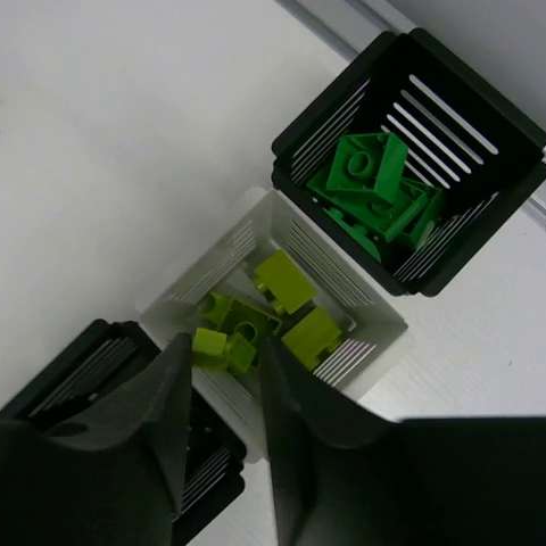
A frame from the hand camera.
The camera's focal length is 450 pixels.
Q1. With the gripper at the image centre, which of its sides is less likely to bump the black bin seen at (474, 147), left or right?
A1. left

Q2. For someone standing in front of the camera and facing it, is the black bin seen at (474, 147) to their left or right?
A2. left

